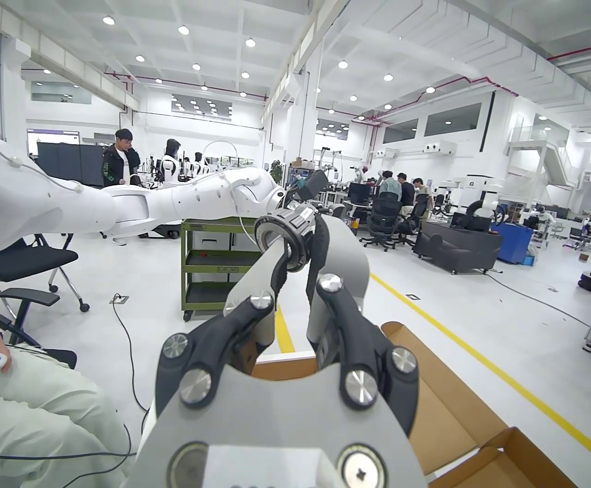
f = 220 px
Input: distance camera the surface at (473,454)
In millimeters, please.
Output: 334 millimeters
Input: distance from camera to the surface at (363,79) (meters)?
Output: 5.410 meters
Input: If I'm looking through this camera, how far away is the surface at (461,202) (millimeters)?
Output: 3053 millimeters
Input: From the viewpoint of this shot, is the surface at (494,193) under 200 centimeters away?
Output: no
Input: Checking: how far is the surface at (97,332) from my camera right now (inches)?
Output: 54.8 inches
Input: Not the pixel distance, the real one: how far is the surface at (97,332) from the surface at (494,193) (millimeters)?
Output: 4315 millimeters
